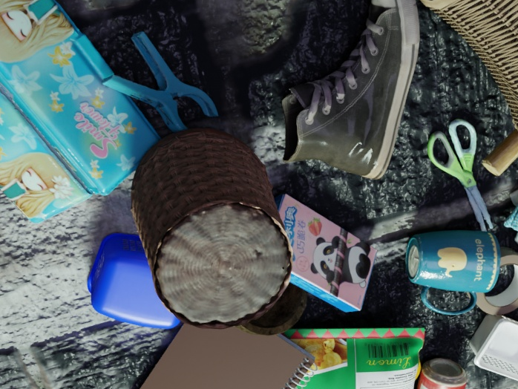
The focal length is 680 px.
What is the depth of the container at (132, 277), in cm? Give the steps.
Edge pixels: (114, 233), (161, 329)
True size across the line of sight ≈ 12.5 cm
Apparent size = √((161 − 114)² + (329 − 233)²) = 107 px
Distance = focal length × true size / apparent size = 680 × 12.5 / 107 = 79.4 cm
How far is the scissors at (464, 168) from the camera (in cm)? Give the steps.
Edge pixels: (461, 119), (482, 230)
True size across the line of sight ≈ 14.8 cm
Apparent size = √((482 − 461)² + (230 − 119)²) = 113 px
Distance = focal length × true size / apparent size = 680 × 14.8 / 113 = 89.1 cm
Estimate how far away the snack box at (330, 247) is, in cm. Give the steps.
Edge pixels: (276, 201), (374, 261)
True size across the line of sight ≈ 14.1 cm
Apparent size = √((374 − 276)² + (261 − 201)²) = 115 px
Distance = focal length × true size / apparent size = 680 × 14.1 / 115 = 83.4 cm
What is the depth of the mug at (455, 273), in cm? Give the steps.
Edge pixels: (406, 268), (500, 268)
True size across the line of sight ≈ 12.3 cm
Apparent size = 500 − 406 = 94 px
Distance = focal length × true size / apparent size = 680 × 12.3 / 94 = 89.0 cm
